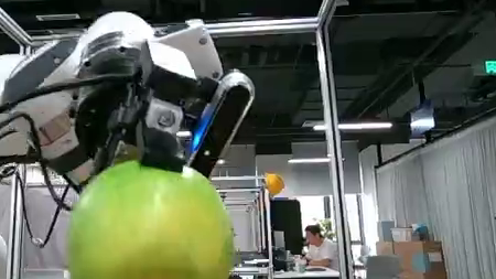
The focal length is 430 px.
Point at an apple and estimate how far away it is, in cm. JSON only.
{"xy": [150, 232], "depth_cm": 19.8}
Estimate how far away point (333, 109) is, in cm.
146.9
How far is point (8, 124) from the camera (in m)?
0.40
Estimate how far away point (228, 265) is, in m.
0.22
